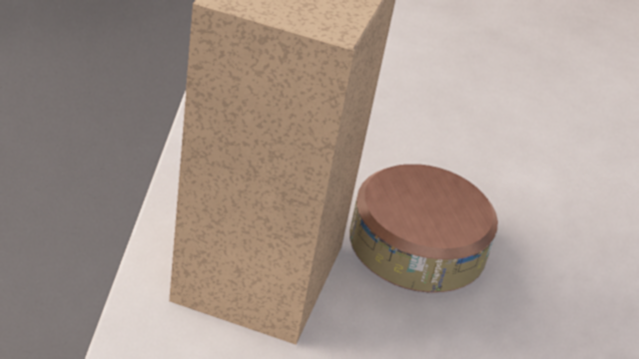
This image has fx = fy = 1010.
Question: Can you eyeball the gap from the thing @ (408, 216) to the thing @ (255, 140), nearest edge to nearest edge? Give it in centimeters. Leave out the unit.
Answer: 0.5

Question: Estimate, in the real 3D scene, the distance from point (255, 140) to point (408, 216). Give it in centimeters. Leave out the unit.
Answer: 14.6

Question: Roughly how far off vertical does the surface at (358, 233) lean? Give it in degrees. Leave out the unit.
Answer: 0

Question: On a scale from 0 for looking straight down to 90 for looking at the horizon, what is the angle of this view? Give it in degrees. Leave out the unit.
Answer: 52

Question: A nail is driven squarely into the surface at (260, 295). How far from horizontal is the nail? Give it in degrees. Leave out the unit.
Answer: 0

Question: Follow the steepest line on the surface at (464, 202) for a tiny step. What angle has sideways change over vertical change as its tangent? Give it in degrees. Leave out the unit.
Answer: 90

